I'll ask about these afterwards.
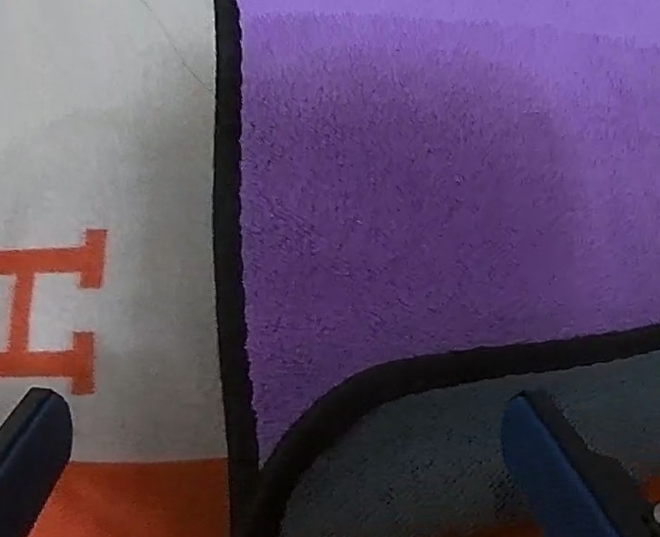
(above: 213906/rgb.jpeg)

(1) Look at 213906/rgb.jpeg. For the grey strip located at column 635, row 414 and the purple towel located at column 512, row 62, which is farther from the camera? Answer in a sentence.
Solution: Of the grey strip located at column 635, row 414 and the purple towel located at column 512, row 62, the camera is farther from the purple towel.
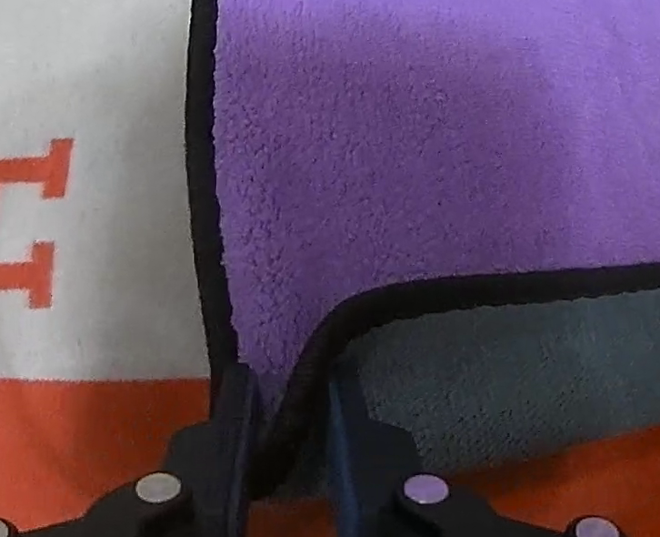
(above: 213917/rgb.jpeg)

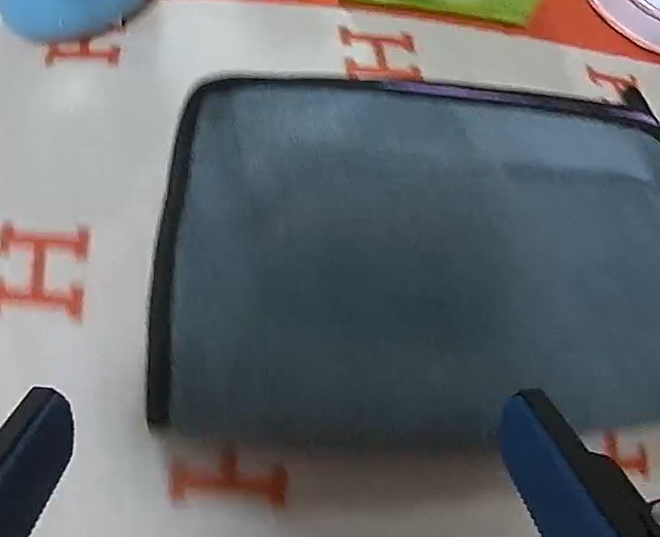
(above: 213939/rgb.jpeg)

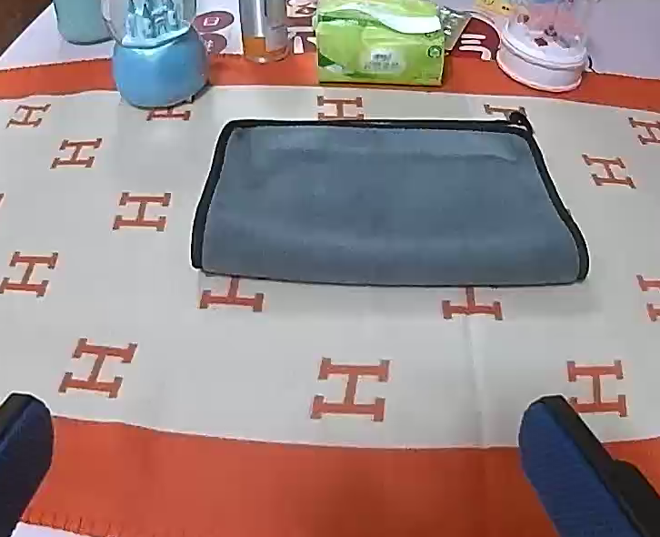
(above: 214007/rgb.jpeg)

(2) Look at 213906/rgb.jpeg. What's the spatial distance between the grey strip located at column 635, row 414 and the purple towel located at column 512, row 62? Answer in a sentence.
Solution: Measured in 3D, the distance from the grey strip located at column 635, row 414 to the purple towel located at column 512, row 62 is 0.119 meters.
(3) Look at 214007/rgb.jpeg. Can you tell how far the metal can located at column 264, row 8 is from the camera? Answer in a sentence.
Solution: The metal can located at column 264, row 8 is at a depth of 0.558 meters.
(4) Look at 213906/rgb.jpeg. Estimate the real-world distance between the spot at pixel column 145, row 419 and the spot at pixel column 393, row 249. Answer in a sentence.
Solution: The spot at pixel column 145, row 419 and the spot at pixel column 393, row 249 sit about 0.080 meters from each other.
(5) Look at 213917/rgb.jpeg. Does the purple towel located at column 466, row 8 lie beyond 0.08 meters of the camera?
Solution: yes
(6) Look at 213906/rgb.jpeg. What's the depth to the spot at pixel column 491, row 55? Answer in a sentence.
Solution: Seen from the camera, the spot at pixel column 491, row 55 lies at a depth of 0.172 meters.
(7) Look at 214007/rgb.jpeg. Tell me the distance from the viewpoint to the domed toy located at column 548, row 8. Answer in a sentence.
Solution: The domed toy located at column 548, row 8 has a depth from the camera of 0.523 meters.
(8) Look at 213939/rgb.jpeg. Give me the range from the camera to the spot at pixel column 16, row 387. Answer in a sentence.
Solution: The distance from the camera to the spot at pixel column 16, row 387 is 0.205 meters.
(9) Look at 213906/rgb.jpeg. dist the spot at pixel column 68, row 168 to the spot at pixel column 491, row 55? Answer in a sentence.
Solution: The spot at pixel column 68, row 168 and the spot at pixel column 491, row 55 are 0.139 meters apart.
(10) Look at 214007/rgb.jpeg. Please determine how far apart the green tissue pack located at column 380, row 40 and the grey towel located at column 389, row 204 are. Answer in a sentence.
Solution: The distance of the green tissue pack located at column 380, row 40 from the grey towel located at column 389, row 204 is about 0.197 meters.
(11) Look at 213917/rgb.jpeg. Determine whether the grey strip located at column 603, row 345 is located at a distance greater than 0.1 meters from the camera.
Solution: yes
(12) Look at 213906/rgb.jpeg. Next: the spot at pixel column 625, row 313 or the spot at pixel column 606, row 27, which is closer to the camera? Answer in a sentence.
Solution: Comparing how far the spot at pixel column 625, row 313 and the spot at pixel column 606, row 27 are from the camera, the nearer is the spot at pixel column 625, row 313.
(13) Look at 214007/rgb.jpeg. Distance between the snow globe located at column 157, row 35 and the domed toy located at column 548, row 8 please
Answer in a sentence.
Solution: distance from the snow globe located at column 157, row 35 to the domed toy located at column 548, row 8 is roughly 0.412 meters
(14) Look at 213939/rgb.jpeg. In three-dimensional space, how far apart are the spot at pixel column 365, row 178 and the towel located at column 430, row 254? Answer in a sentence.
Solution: As the crow flies, the spot at pixel column 365, row 178 to the towel located at column 430, row 254 is 0.047 meters.
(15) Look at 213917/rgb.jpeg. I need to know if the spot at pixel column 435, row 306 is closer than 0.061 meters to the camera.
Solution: no
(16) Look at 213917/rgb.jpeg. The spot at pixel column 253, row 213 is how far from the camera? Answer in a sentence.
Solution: Measured from the camera, the spot at pixel column 253, row 213 is 0.136 meters away.
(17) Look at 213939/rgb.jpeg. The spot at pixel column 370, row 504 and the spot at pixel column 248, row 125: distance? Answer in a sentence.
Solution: The spot at pixel column 370, row 504 and the spot at pixel column 248, row 125 are 0.178 meters apart.
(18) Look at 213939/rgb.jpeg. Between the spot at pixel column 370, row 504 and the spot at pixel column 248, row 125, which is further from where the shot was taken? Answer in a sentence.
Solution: Comparing the spot at pixel column 370, row 504 and the spot at pixel column 248, row 125, the more distant object is the spot at pixel column 248, row 125.
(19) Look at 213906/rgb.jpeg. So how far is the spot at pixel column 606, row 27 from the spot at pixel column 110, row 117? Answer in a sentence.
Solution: Measured in 3D, the distance from the spot at pixel column 606, row 27 to the spot at pixel column 110, row 117 is 0.185 meters.
